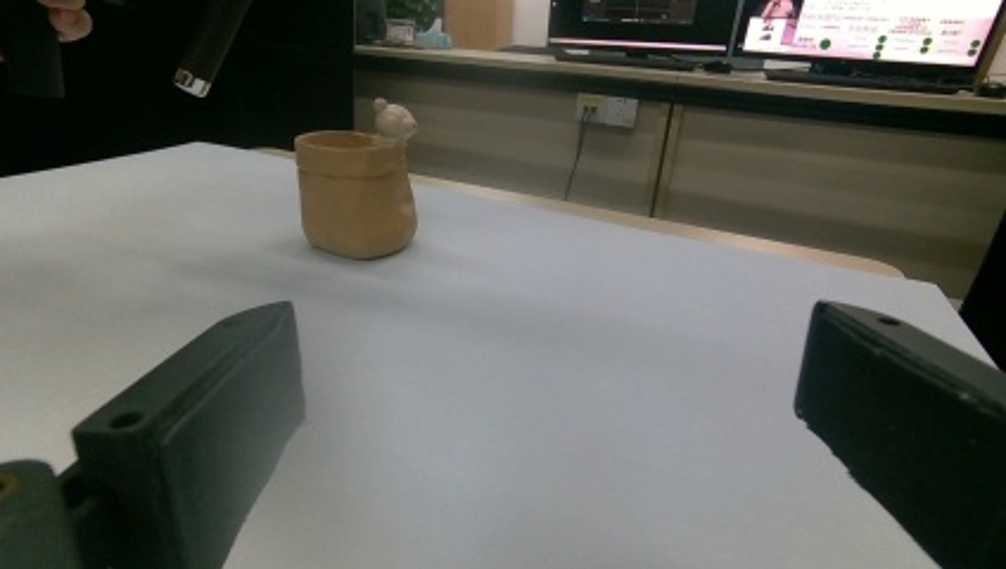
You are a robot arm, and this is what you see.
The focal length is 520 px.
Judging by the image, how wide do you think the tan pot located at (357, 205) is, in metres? 0.075 m
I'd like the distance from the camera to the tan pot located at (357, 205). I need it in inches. 13.8 in
